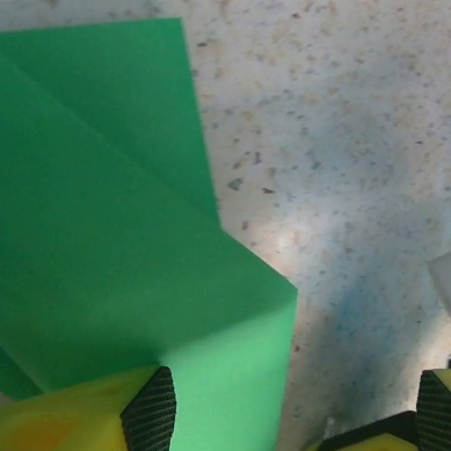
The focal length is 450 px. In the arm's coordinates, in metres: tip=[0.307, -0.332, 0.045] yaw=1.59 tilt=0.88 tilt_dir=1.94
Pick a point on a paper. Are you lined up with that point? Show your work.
Paper: pixel (93, 247)
Spot straight below the gripper: (249, 366)
Gap right in the picture ≈ -0.031 m
Gap up in the picture ≈ 0.033 m
Picture right, in the arm's axes = (cos(yaw), sin(yaw)) = (cos(1.59), sin(1.59)) = (-0.019, 1.000)
Picture up, in the arm's axes = (-sin(yaw), cos(yaw)) = (-1.000, -0.019)
Move = gap right × picture right + gap up × picture up = -0.031 × (-0.019, 1.000) + 0.033 × (-1.000, -0.019) = (-0.032, -0.032) m
Goal = tip + move = (0.307, -0.332) + (-0.032, -0.032) = (0.275, -0.364) m
Distance to move = √((-0.032)² + (-0.032)²) = 0.045 m
Lined up (within 0.02 m)? 0.045 ≥ 0.02, so no
